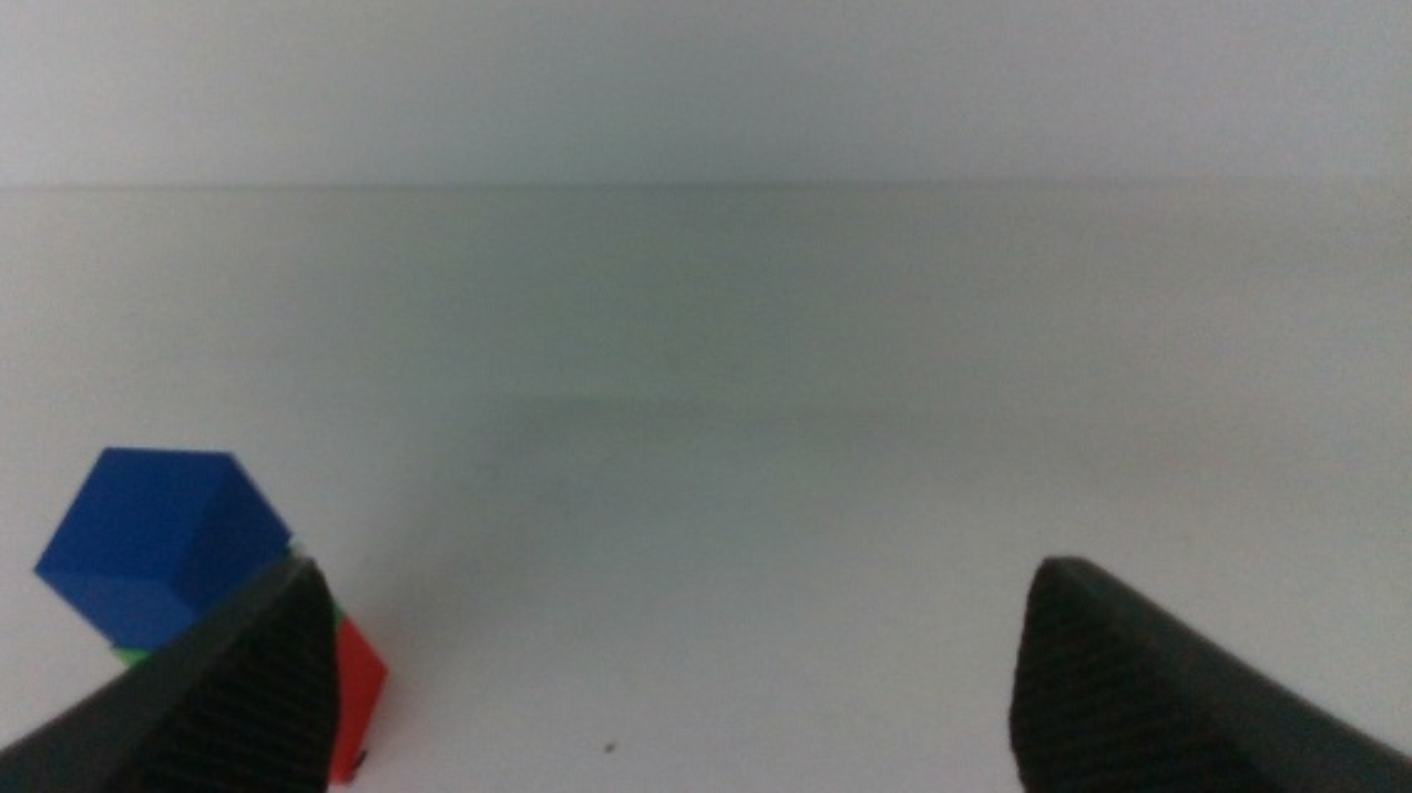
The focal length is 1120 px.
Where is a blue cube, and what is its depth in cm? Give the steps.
Pixel: (167, 538)
Opposite edges: (65, 602), (240, 467)
Apparent size = sqrt((240 - 65)**2 + (602 - 467)**2) = 221 px
Real size ~ 7.1 cm
Distance = focal length * real size / apparent size = 1120 * 7.1 / 221 = 36.0 cm
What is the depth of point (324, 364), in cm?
61.0
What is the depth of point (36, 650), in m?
0.51
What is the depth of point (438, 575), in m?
0.51
